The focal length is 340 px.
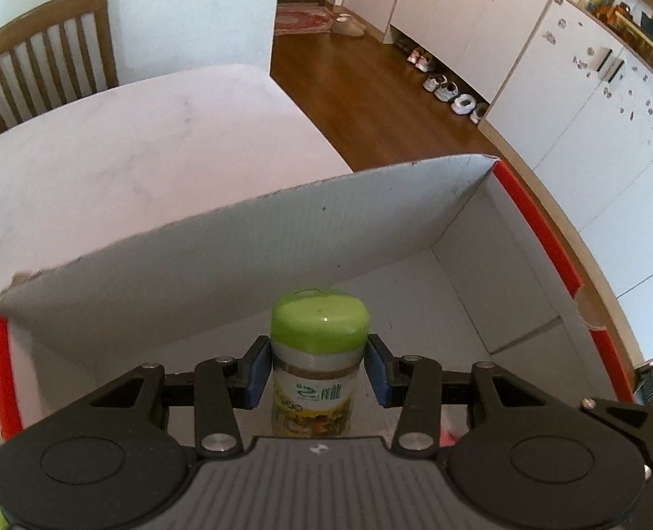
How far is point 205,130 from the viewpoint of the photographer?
29.9cm

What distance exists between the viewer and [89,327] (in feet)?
0.491

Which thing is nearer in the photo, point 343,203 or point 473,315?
point 343,203

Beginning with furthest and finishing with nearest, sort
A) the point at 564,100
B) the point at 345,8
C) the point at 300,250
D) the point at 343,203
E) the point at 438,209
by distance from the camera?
the point at 345,8
the point at 564,100
the point at 438,209
the point at 300,250
the point at 343,203

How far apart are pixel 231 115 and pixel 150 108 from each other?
9.5 centimetres

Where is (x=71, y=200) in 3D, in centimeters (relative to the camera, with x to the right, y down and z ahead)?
(-23.2, -5.9, 23.7)

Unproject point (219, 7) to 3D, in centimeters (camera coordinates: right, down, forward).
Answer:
(-32.2, -79.5, 76.9)

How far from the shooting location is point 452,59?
1.610m

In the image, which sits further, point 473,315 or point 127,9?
point 127,9

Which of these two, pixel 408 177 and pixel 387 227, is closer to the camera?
pixel 408 177

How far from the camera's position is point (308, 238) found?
0.178 metres

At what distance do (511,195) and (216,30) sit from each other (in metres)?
1.078

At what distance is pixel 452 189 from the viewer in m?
0.194

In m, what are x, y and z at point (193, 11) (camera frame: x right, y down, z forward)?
(-0.397, -0.767, 0.741)

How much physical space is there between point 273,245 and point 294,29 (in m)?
2.379

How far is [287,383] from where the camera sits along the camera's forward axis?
0.144 m

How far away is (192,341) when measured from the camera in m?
0.207

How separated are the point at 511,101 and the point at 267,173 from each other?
1692 millimetres

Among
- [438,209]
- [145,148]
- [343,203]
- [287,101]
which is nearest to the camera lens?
[343,203]

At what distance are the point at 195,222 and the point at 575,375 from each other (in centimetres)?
22.1

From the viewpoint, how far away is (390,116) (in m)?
1.596

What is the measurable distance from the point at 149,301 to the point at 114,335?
4.1 cm

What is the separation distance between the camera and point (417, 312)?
9.64 inches
